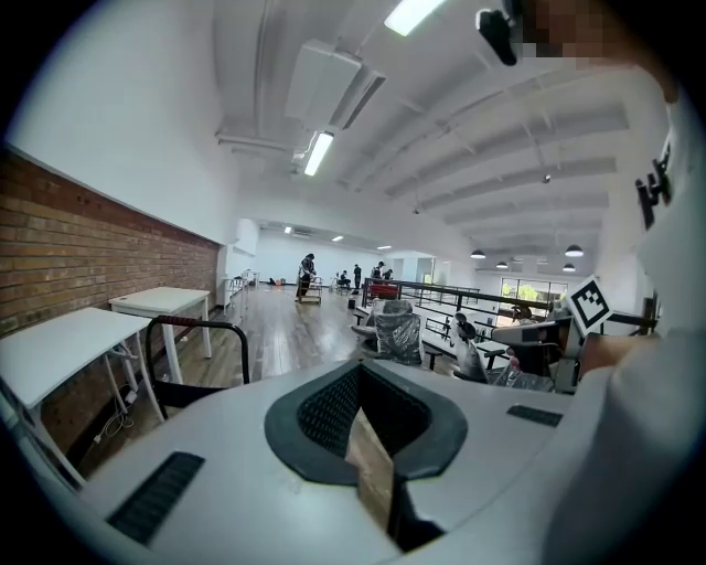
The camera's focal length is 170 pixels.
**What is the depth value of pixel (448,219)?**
about 16.0 feet

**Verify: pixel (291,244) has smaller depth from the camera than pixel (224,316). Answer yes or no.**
no

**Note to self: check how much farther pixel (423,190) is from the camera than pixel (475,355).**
about 9.4 feet

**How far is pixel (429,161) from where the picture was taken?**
about 9.2 feet

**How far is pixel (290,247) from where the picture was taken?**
about 18.6 feet

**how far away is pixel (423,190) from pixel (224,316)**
about 17.8 feet

